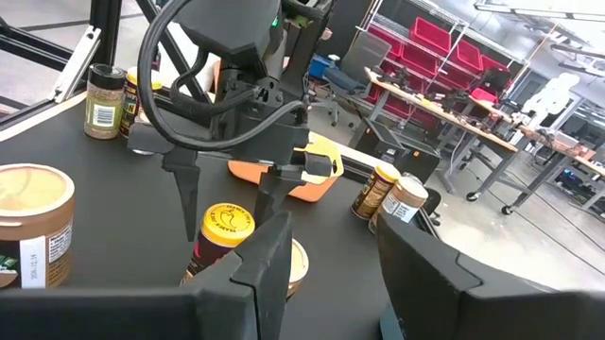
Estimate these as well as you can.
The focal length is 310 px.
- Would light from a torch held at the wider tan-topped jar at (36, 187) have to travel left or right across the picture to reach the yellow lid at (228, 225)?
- Right
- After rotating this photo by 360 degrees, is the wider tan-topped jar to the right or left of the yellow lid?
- Left
